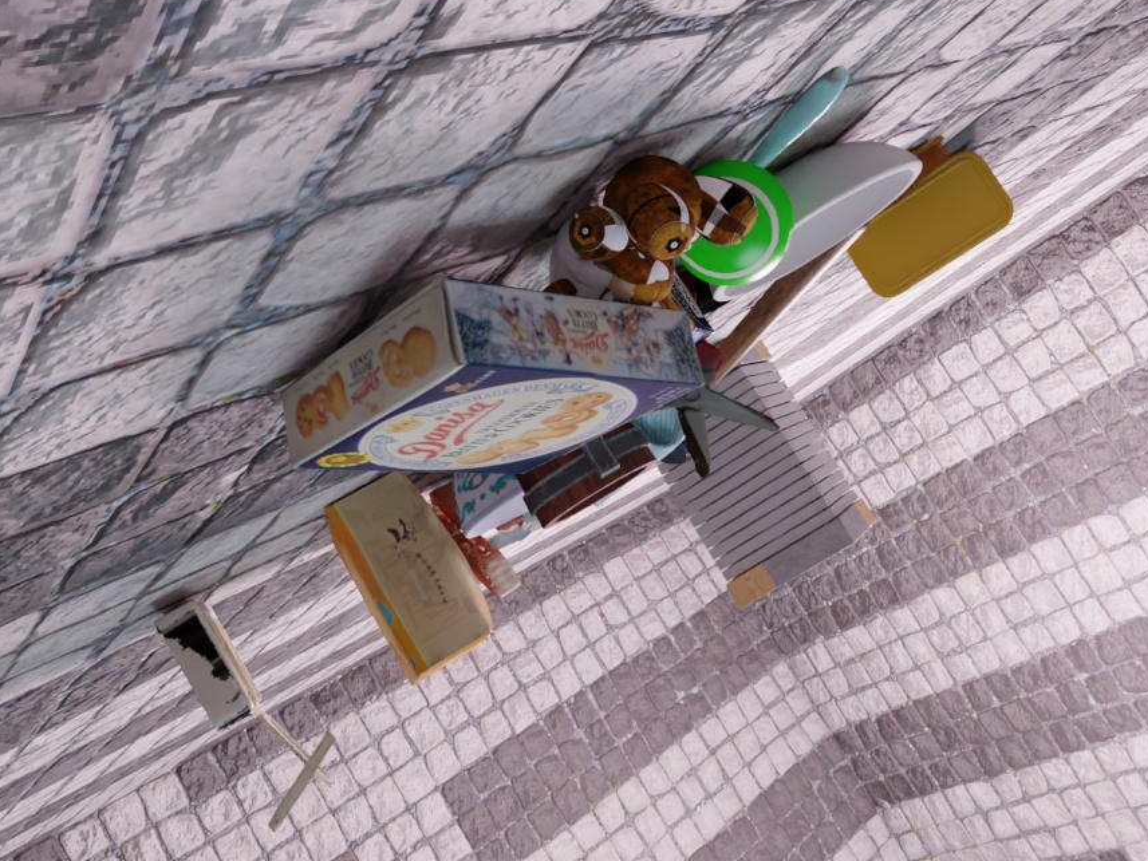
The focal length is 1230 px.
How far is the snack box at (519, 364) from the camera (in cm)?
58.0
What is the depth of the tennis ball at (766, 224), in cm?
63.9
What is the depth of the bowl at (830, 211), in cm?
76.2
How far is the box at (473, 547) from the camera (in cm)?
103.4
